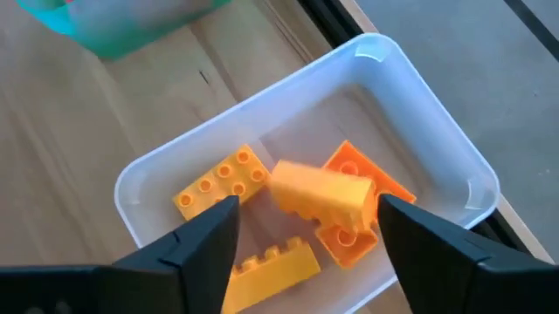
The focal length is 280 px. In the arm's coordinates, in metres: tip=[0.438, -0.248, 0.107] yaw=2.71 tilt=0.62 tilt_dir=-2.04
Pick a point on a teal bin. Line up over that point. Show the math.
Teal bin: pixel (114, 21)
Spot straight below the gripper: (297, 217)
Offset right in the image ~ -0.130 m
Offset up in the image ~ 0.135 m
Image right, in the arm's axes = (cos(yaw), sin(yaw)) = (cos(2.71), sin(2.71)) = (-0.908, 0.418)
Image up, in the arm's axes = (-sin(yaw), cos(yaw)) = (-0.418, -0.908)
Move = offset right * image right + offset up * image up = -0.130 * (-0.908, 0.418) + 0.135 * (-0.418, -0.908) = (0.062, -0.177) m
New position = tip + move = (0.438, -0.248) + (0.062, -0.177) = (0.500, -0.425) m
Distance to move = sqrt(0.062**2 + (-0.177)**2) = 0.188 m
Lined up already (within 0.02 m)? 0.188 >= 0.02, so no
